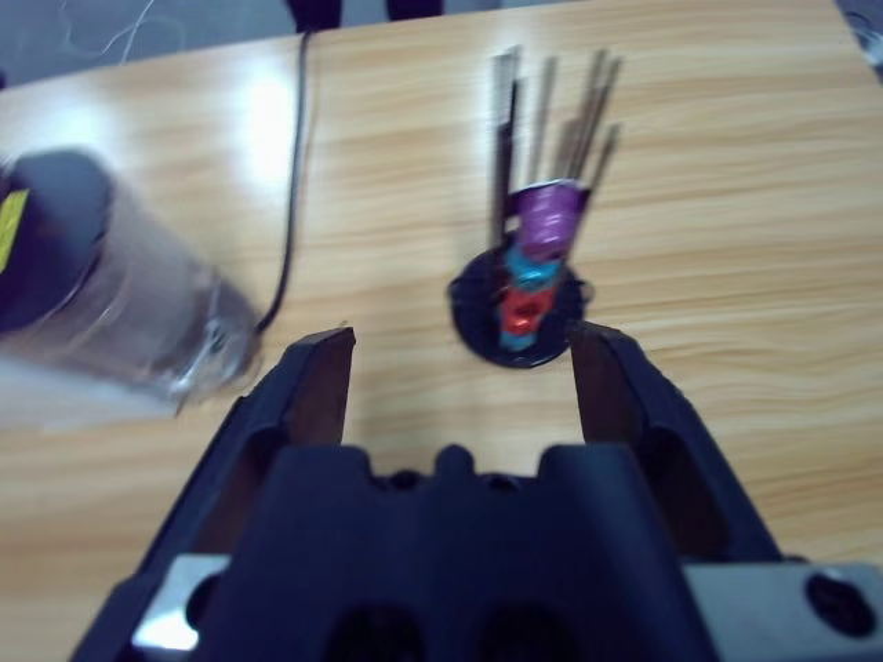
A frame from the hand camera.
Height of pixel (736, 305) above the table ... 0.000 meters
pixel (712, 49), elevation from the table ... 0.000 meters
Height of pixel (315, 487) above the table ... 0.265 meters
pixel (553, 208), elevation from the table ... 0.169 meters
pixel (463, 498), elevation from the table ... 0.266 meters
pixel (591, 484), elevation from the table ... 0.264 meters
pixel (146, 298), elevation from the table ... 0.127 meters
